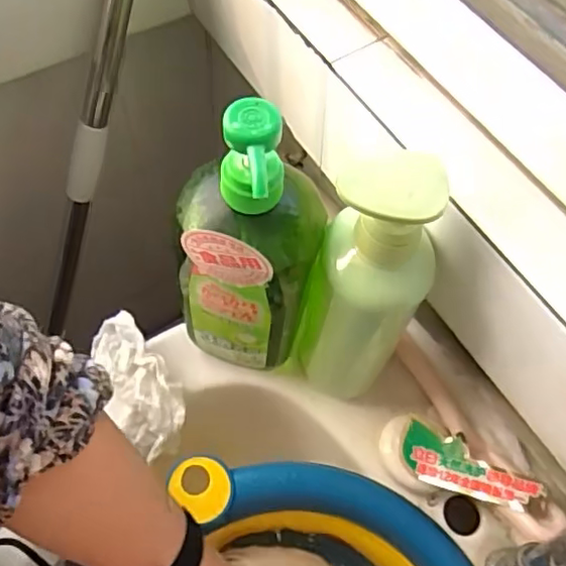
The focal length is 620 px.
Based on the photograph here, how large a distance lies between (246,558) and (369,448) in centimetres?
12.9

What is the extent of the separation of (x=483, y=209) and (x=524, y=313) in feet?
0.215

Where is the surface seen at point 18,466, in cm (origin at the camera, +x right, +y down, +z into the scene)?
(-12.6, 8.7, 29.6)

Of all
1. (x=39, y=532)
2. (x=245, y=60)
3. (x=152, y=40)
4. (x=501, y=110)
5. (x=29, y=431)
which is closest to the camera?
(x=29, y=431)

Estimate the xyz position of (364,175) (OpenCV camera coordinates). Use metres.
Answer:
(0.043, -0.057, 0.326)

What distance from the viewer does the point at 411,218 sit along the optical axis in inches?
12.46

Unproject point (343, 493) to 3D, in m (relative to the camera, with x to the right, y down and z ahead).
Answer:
(0.047, 0.164, 0.493)

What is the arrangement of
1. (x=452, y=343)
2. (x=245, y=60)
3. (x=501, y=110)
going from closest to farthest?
(x=501, y=110) → (x=452, y=343) → (x=245, y=60)

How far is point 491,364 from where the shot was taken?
16.54 inches

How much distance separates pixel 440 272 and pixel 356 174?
0.117 metres

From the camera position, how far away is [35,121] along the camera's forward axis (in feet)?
2.079

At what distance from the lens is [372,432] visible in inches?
20.43

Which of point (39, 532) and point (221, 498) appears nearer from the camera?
point (39, 532)

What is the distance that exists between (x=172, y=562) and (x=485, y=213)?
285 mm

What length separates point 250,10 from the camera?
465mm

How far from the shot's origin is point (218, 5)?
1.680ft

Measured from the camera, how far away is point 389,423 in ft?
1.695

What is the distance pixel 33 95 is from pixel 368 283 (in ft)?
1.373

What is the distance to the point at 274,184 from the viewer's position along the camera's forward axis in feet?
1.121

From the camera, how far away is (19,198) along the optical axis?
2.364ft

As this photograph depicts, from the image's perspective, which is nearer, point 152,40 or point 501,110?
point 501,110

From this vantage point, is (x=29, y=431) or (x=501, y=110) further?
(x=501, y=110)

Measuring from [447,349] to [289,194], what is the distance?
0.582ft
